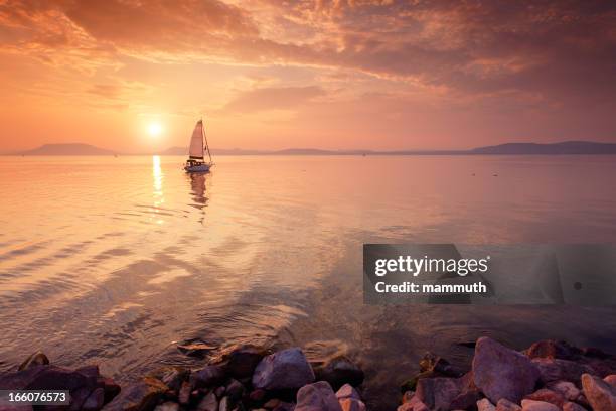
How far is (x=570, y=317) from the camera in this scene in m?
13.7

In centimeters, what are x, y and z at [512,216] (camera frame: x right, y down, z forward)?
(2062, 106, 3703)

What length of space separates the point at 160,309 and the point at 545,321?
14.1m

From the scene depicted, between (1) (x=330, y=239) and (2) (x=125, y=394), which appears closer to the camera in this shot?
(2) (x=125, y=394)

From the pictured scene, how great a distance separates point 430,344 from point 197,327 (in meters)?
7.60

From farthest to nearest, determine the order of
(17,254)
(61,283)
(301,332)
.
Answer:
(17,254) > (61,283) > (301,332)

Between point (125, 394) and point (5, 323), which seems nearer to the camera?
point (125, 394)

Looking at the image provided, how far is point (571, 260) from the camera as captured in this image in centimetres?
2044

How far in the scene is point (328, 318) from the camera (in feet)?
43.9

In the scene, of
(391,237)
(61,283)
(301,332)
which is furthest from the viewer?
(391,237)

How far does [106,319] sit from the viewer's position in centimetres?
1271

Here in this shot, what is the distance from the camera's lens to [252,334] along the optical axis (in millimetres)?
11930

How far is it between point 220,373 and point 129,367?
122 inches

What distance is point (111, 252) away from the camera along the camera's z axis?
21344 millimetres

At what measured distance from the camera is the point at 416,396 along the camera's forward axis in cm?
805

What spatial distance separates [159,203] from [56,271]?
26.9m

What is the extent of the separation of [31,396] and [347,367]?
6.92 meters

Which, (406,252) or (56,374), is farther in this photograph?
(406,252)

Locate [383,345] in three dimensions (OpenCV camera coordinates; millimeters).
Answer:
(2381, 4368, 11523)

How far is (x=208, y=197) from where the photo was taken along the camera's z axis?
51.1 metres

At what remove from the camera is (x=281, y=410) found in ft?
25.2

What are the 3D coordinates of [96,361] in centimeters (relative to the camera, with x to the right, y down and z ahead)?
(-588, 432, 1021)

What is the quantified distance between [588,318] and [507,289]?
305 centimetres
